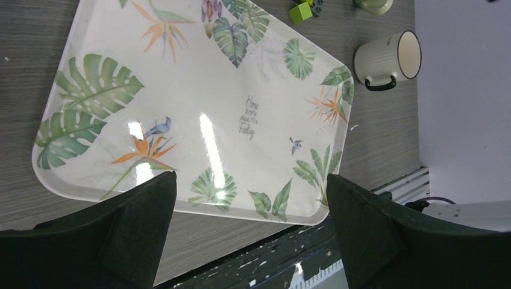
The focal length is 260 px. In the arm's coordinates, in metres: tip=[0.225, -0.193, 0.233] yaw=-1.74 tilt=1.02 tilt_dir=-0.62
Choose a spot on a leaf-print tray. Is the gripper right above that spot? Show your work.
Leaf-print tray: pixel (197, 93)
Where the gripper would land: (156, 160)
Offset right in the image ~ 0.053 m
Offset up in the image ~ 0.089 m
Image right, in the arm's axes = (cos(yaw), sin(yaw)) = (cos(-1.74), sin(-1.74)) = (-0.168, -0.986)
Image up, in the arm's axes = (-sin(yaw), cos(yaw)) = (0.986, -0.168)
Move = offset right * image right + offset up * image up = 0.053 * (-0.168, -0.986) + 0.089 * (0.986, -0.168) = (0.079, -0.067) m
New position = tip + move = (0.225, -0.193) + (0.079, -0.067) = (0.304, -0.260) m
Length of the move = sqrt(0.079**2 + (-0.067)**2) = 0.104 m
Lined up (within 0.02 m)? 0.104 >= 0.02, so no
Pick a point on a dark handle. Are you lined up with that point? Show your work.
Dark handle: pixel (387, 87)
Where the gripper would land: (156, 160)
Offset right in the image ~ 0.385 m
Offset up in the image ~ 0.125 m
Image right, in the arm's axes = (cos(yaw), sin(yaw)) = (cos(-1.74), sin(-1.74)) = (-0.168, -0.986)
Image up, in the arm's axes = (-sin(yaw), cos(yaw)) = (0.986, -0.168)
Move = offset right * image right + offset up * image up = 0.385 * (-0.168, -0.986) + 0.125 * (0.986, -0.168) = (0.059, -0.401) m
New position = tip + move = (0.225, -0.193) + (0.059, -0.401) = (0.284, -0.594) m
Length of the move = sqrt(0.059**2 + (-0.401)**2) = 0.405 m
Lined up (within 0.02 m)? 0.405 >= 0.02, so no
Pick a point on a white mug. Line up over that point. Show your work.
White mug: pixel (389, 56)
Where the gripper would land: (156, 160)
Offset right in the image ~ 0.386 m
Offset up in the image ~ 0.180 m
Image right, in the arm's axes = (cos(yaw), sin(yaw)) = (cos(-1.74), sin(-1.74)) = (-0.168, -0.986)
Image up, in the arm's axes = (-sin(yaw), cos(yaw)) = (0.986, -0.168)
Move = offset right * image right + offset up * image up = 0.386 * (-0.168, -0.986) + 0.180 * (0.986, -0.168) = (0.113, -0.411) m
New position = tip + move = (0.225, -0.193) + (0.113, -0.411) = (0.338, -0.604) m
Length of the move = sqrt(0.113**2 + (-0.411)**2) = 0.426 m
Lined up to begin with (within 0.02 m)? 0.426 >= 0.02, so no
